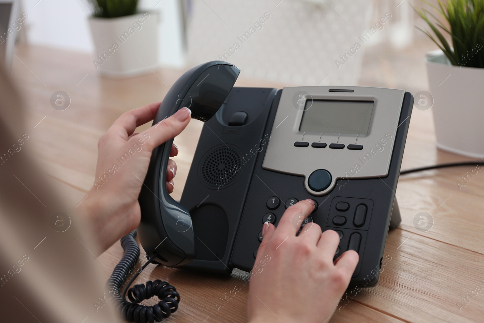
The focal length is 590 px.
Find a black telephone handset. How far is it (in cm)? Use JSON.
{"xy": [153, 194], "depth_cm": 45.4}
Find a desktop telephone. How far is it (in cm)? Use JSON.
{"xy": [275, 169], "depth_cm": 49.4}
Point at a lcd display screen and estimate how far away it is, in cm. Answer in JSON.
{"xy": [337, 116], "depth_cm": 50.2}
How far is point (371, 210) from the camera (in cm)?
44.7
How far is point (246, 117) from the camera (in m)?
0.54
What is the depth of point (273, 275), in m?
0.41
